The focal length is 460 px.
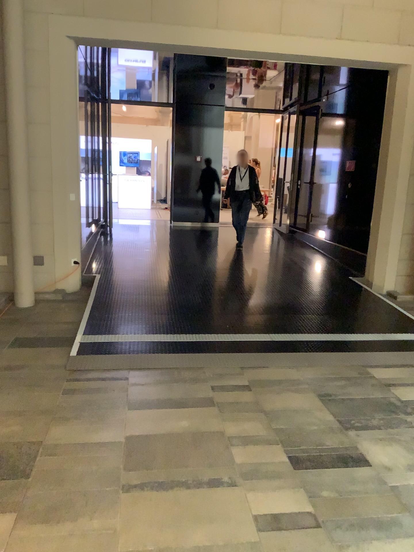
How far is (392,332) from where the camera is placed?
15.2ft

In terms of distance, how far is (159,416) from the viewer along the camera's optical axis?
295 centimetres

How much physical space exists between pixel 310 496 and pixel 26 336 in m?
2.98

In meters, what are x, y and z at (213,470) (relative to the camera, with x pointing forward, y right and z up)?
(2.43, 0.03, -1.03)

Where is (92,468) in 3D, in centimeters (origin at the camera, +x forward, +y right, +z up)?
(240, -60, -101)

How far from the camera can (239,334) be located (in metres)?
4.43

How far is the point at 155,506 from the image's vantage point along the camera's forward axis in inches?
84.6

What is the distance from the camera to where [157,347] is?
13.4ft

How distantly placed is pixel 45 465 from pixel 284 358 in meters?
2.23

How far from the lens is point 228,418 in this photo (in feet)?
9.71

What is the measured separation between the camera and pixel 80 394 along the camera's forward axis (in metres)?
3.19

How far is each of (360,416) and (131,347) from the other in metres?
1.97

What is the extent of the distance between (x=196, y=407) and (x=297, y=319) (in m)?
2.09

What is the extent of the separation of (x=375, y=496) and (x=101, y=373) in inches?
82.7

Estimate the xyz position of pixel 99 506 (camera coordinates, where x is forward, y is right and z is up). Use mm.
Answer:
(2133, -502, -1074)

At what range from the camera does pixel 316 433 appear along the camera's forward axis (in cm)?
283

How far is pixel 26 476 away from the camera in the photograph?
7.62 ft

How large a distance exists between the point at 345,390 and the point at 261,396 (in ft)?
2.17
